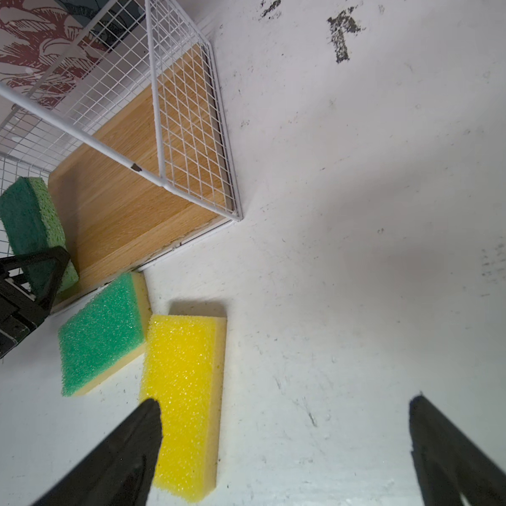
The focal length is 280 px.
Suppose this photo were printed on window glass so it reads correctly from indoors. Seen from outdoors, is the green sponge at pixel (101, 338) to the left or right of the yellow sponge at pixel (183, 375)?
Right
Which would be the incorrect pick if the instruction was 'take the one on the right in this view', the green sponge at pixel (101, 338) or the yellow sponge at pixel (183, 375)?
The green sponge
